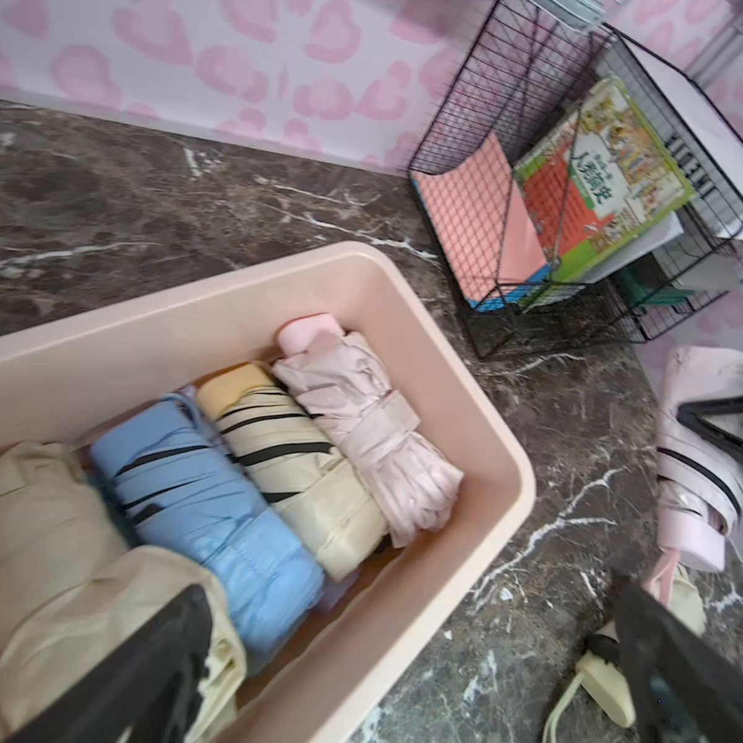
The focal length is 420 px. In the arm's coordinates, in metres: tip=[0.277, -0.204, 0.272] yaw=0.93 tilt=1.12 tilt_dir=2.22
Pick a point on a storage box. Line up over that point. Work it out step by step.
Storage box: pixel (48, 380)
Where the gripper would land: (257, 637)
Gap right in the image ≈ -0.124 m
Gap up in the image ≈ 0.097 m
Image right, in the arm's axes = (cos(yaw), sin(yaw)) = (cos(0.93), sin(0.93)) = (0.598, 0.802)
Image up, in the arm's axes = (-sin(yaw), cos(yaw)) = (-0.802, 0.598)
Move = gap right × image right + gap up × image up = -0.124 × (0.598, 0.802) + 0.097 × (-0.802, 0.598) = (-0.152, -0.041) m
New position = tip + move = (0.277, -0.204) + (-0.152, -0.041) = (0.125, -0.245) m
Length of the move = √((-0.152)² + (-0.041)²) = 0.157 m
Lined up to begin with (within 0.02 m)? 0.157 ≥ 0.02, so no
